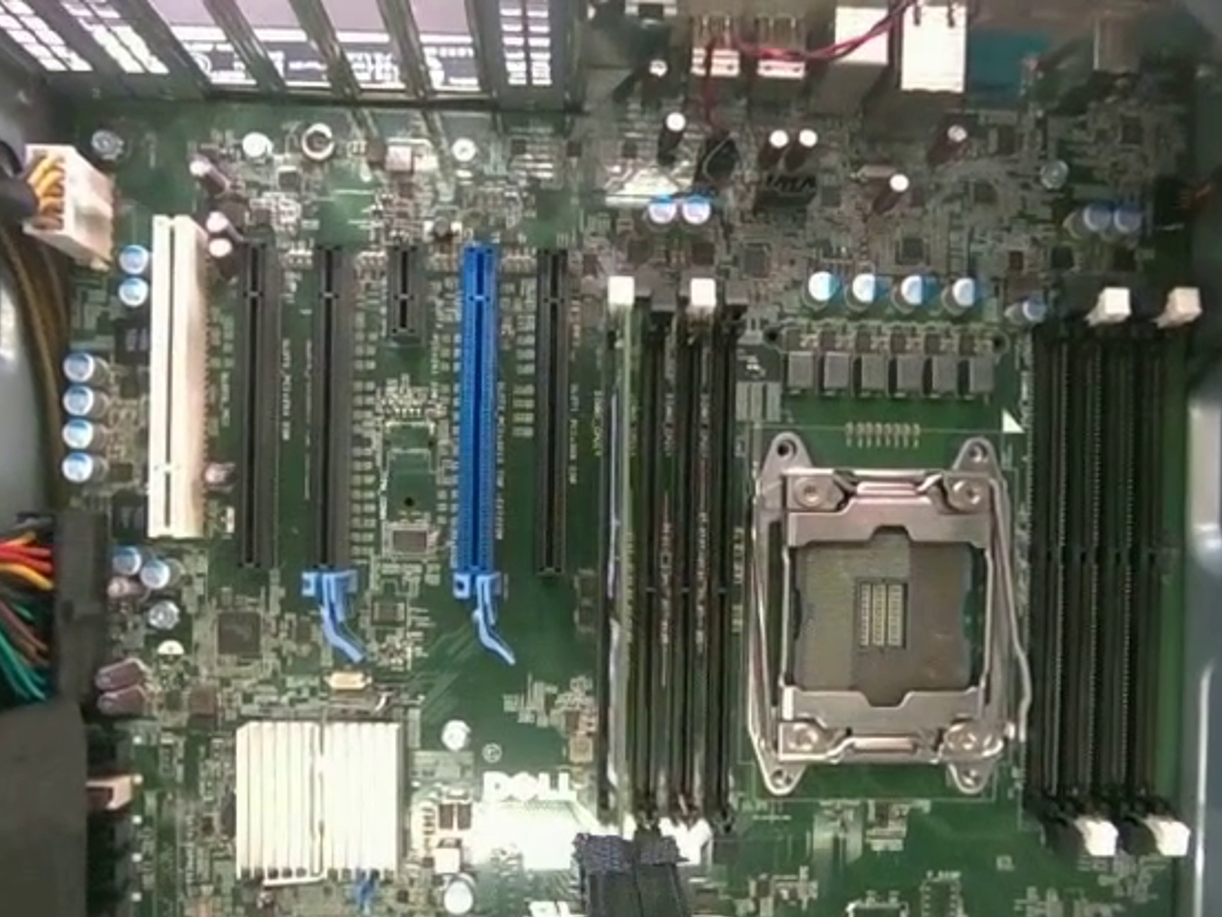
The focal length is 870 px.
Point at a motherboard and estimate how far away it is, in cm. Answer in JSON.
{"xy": [679, 469], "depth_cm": 24.9}
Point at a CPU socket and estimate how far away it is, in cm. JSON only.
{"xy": [885, 630], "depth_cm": 25.1}
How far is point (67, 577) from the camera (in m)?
0.224
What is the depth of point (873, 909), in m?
0.254
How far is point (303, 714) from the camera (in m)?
0.248
